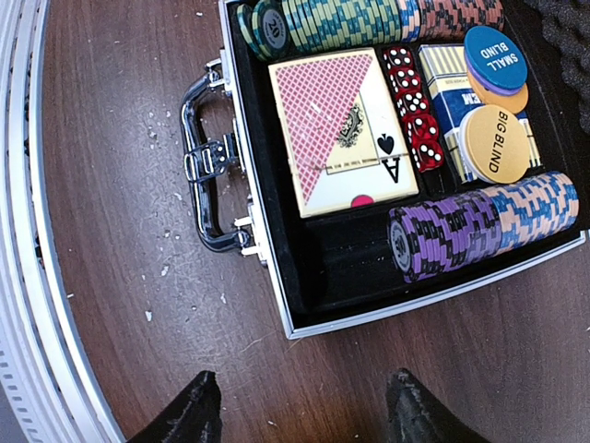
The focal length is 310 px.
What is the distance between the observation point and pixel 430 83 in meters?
0.17

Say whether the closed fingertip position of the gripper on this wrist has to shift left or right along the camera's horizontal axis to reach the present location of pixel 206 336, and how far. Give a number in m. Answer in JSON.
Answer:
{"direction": "left", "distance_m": 0.058}

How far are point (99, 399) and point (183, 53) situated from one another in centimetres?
26.2

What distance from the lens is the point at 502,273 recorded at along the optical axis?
147mm

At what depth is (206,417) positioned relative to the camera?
7.7cm

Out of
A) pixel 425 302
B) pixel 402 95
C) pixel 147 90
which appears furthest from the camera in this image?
pixel 147 90

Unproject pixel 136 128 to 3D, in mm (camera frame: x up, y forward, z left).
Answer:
(62, 187, 110)

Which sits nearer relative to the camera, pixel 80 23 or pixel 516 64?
pixel 516 64

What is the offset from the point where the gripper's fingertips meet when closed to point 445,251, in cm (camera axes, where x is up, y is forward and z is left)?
(3.9, 4.6, -6.8)

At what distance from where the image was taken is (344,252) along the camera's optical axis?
176 mm

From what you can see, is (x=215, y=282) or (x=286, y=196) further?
(x=215, y=282)

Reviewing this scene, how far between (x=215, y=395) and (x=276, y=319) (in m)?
0.09

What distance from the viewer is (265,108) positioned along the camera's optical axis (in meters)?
0.16

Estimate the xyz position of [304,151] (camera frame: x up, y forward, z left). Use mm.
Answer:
(35, 160, -3)

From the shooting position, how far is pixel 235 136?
0.511 ft

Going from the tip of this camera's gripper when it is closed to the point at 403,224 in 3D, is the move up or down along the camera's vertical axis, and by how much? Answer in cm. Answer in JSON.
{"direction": "up", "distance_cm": 5.2}

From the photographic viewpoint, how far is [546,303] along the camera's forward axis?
0.584 ft

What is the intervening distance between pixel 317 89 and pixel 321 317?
0.12 meters

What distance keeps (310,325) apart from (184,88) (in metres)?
0.17

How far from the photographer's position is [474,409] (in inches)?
6.82

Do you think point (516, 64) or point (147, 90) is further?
point (147, 90)

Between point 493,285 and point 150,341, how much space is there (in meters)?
0.23

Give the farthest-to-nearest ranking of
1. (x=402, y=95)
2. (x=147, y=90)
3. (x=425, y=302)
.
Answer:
(x=147, y=90) → (x=402, y=95) → (x=425, y=302)

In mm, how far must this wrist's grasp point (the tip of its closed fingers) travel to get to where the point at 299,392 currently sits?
99

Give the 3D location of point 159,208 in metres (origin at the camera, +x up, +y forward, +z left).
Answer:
(0.007, 0.184, 0.087)

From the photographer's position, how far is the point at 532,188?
14.3 cm

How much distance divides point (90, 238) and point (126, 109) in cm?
9.3
